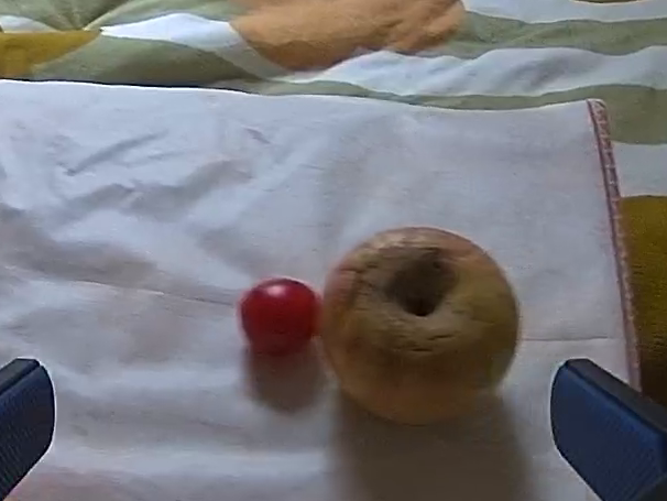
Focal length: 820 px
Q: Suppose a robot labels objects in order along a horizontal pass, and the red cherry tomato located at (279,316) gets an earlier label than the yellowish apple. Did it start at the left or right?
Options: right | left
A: left
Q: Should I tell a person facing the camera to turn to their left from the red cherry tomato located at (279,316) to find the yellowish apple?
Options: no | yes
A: yes
